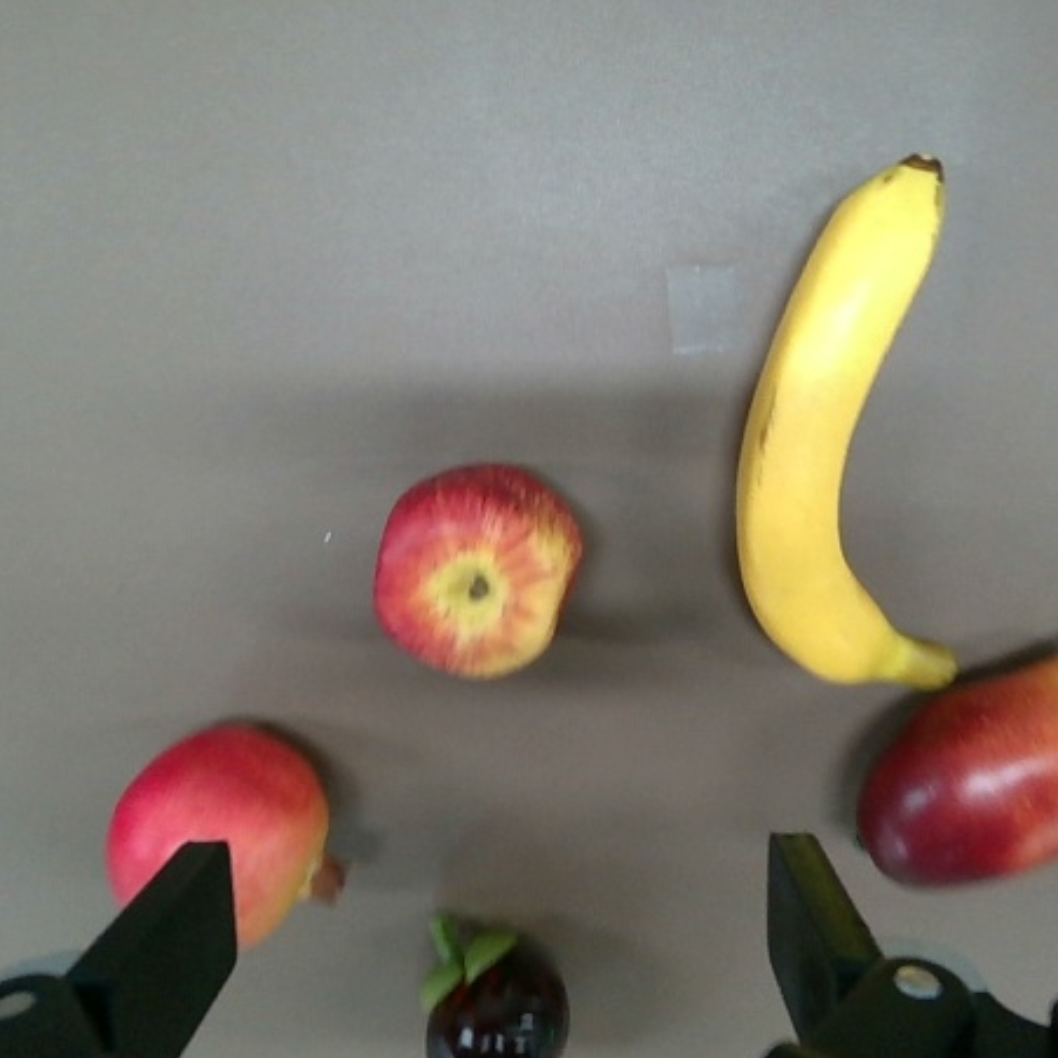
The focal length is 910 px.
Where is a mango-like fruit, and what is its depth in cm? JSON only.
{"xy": [1014, 758], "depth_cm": 31.1}
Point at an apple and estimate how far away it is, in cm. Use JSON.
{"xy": [477, 571], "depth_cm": 28.9}
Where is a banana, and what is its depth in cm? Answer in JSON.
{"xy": [829, 446], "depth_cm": 30.3}
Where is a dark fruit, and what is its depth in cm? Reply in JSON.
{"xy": [496, 1009], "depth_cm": 35.0}
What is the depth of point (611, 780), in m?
0.374
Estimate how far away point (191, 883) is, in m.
0.134
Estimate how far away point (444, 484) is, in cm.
29.5
